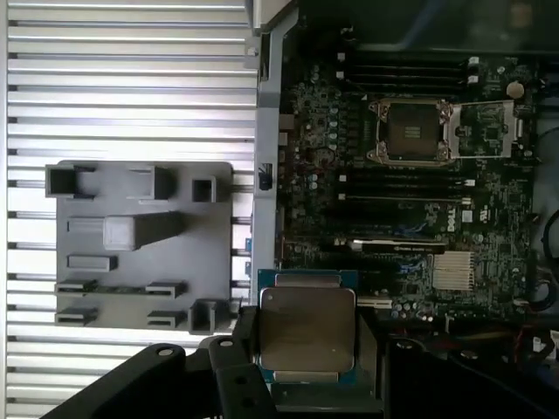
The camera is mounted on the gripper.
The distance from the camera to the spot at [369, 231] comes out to 40.0 cm.
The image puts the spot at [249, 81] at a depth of 41.9 cm.
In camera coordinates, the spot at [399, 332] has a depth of 39.6 cm.
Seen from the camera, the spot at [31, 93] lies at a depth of 42.9 cm.
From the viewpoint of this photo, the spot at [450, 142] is 38.7 cm away.
